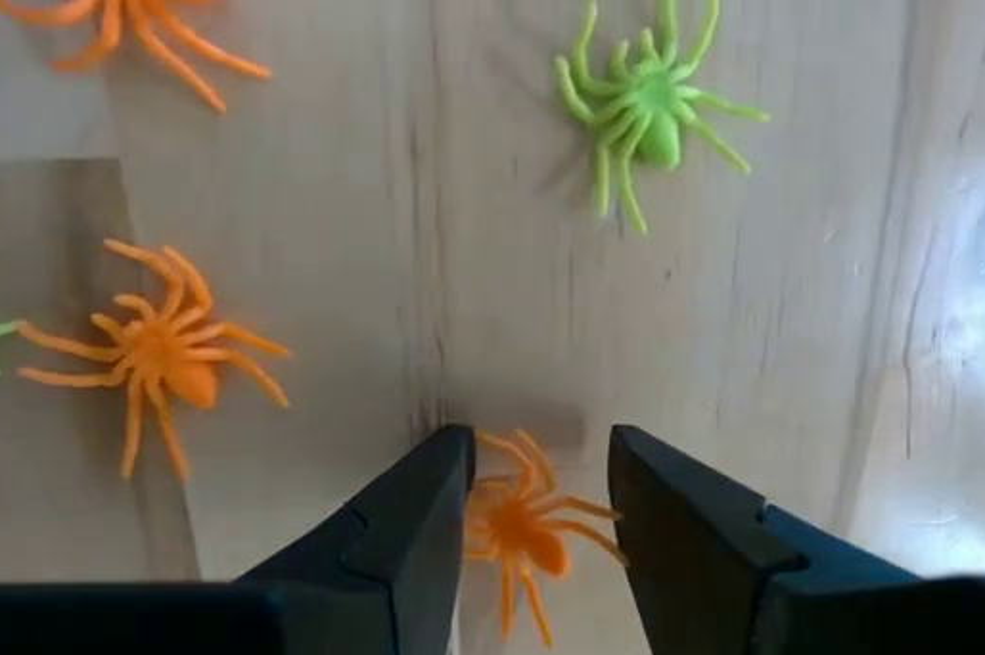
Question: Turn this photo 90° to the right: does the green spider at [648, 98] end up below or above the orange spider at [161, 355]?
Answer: below

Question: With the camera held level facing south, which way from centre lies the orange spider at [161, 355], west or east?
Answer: east

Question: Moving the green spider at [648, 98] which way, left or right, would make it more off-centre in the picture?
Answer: right

